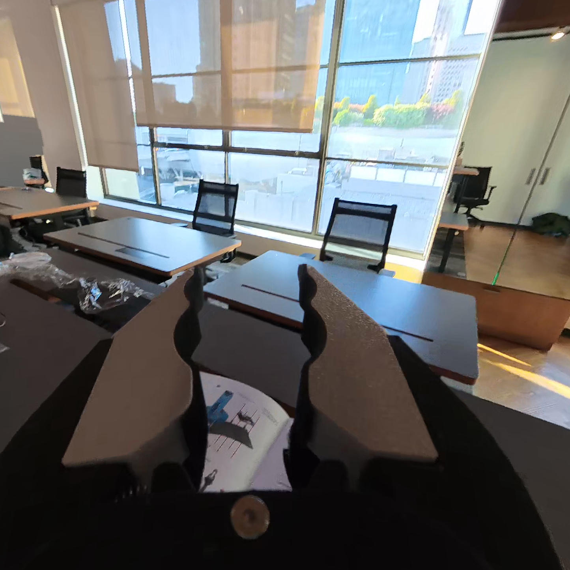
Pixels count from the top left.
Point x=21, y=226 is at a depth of 94.6 inches.
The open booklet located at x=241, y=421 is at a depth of 13.6 inches.
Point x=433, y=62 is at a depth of 109.5 inches.
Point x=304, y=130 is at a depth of 124.7 inches.
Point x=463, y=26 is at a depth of 103.8 inches.
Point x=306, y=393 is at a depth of 3.0 inches.
